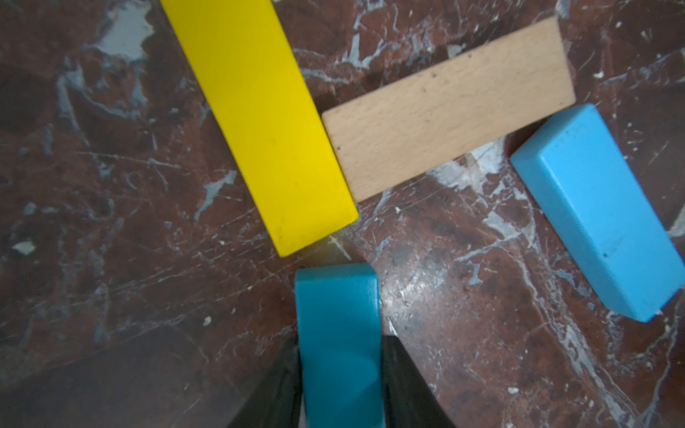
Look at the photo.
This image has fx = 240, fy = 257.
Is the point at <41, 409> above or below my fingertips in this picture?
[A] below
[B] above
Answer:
[A] below
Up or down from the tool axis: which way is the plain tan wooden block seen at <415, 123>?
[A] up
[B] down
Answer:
[A] up
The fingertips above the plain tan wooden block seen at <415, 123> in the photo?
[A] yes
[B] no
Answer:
[B] no
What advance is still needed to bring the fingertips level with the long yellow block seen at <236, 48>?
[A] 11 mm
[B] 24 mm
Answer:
[B] 24 mm
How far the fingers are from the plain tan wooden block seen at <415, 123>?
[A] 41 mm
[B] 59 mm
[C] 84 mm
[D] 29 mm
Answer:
[C] 84 mm
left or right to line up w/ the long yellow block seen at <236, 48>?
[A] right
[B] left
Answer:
[B] left
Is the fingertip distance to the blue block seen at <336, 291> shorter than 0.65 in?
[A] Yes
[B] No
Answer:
[B] No
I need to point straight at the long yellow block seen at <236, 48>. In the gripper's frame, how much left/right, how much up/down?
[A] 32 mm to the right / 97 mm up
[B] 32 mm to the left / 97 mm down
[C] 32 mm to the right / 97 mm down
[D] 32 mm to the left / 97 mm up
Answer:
[D] 32 mm to the left / 97 mm up
